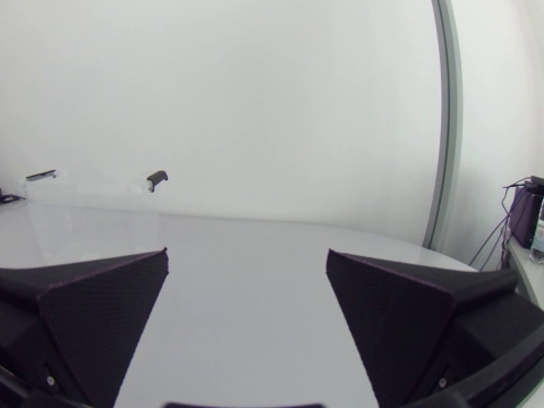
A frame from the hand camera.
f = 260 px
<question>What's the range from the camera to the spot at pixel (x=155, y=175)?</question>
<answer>about 429 mm</answer>
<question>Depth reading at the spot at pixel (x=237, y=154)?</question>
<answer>about 766 mm</answer>
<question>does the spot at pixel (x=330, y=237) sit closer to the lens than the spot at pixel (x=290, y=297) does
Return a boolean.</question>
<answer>false</answer>
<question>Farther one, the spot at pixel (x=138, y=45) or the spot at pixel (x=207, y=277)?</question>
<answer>the spot at pixel (x=138, y=45)</answer>
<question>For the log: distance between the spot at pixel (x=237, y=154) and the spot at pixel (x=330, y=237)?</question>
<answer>about 366 mm</answer>
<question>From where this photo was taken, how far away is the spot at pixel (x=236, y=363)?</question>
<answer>about 264 mm</answer>
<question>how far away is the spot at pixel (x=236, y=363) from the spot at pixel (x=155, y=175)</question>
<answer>about 338 mm</answer>
